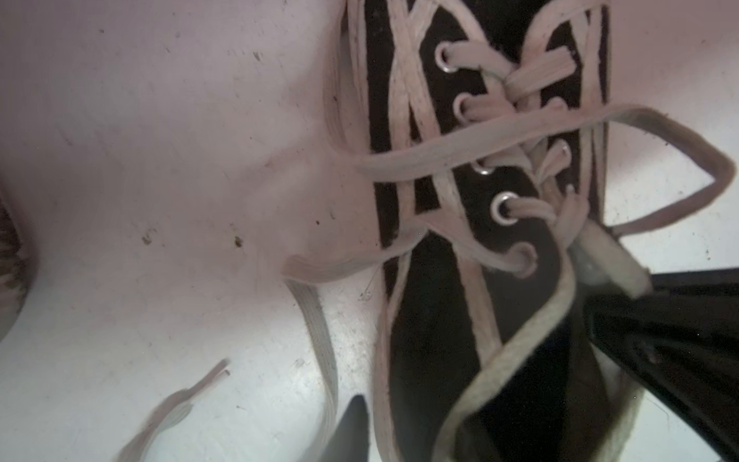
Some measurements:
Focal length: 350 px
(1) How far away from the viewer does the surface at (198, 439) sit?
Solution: around 152 millimetres
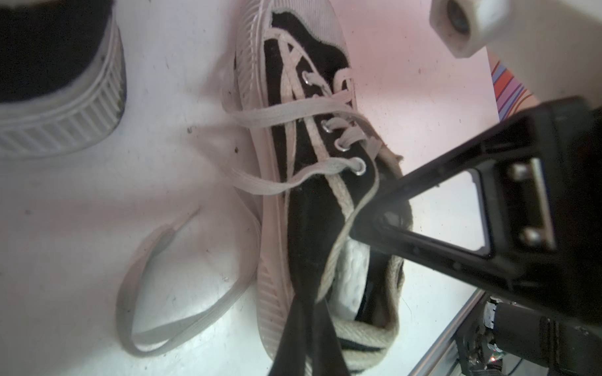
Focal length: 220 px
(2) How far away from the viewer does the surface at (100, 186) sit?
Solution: around 114 millimetres
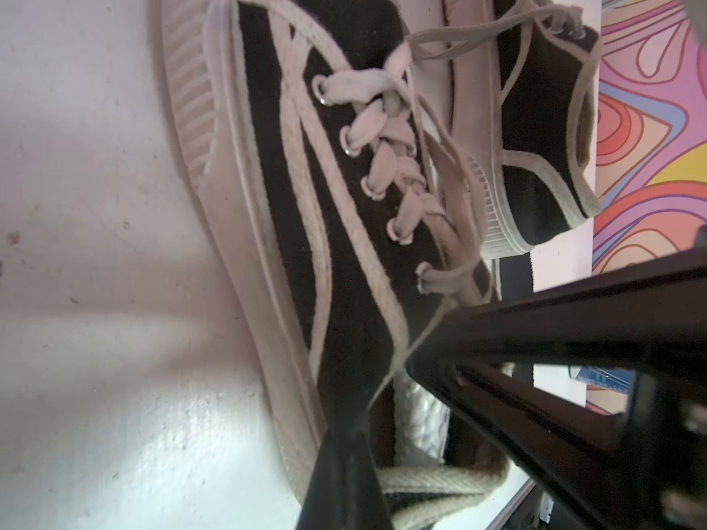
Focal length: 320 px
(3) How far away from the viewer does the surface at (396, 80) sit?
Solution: around 103 millimetres
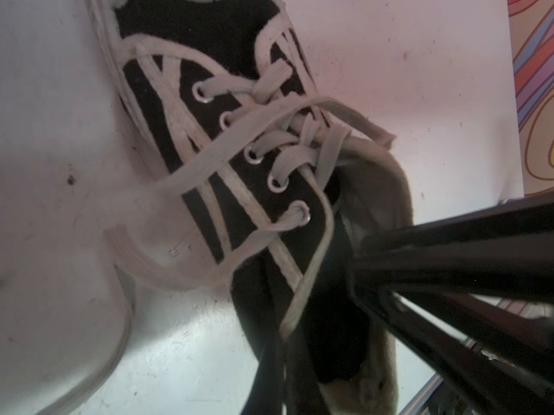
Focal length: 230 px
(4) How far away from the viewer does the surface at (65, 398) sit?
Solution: around 105 millimetres
